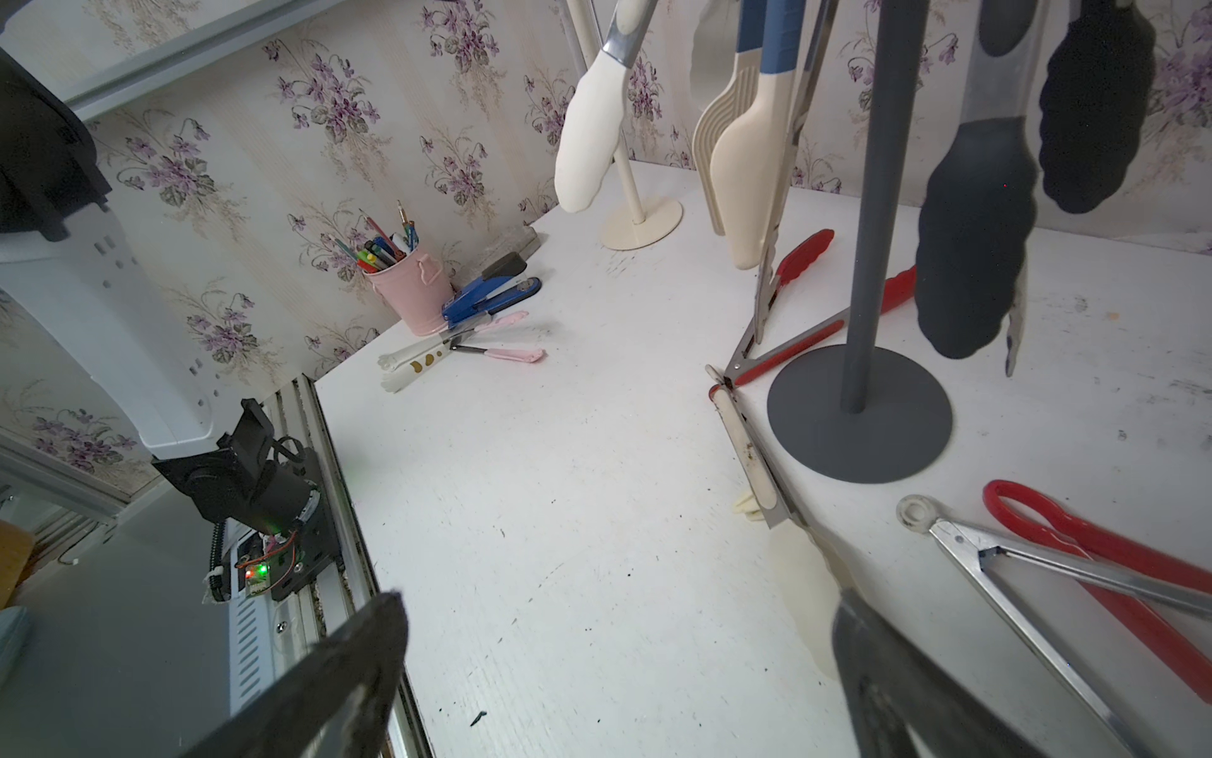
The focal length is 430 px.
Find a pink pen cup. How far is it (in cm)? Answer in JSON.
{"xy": [414, 288], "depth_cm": 62.8}
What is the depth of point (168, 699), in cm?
39.9
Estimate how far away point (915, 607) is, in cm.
27.3
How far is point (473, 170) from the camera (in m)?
0.779
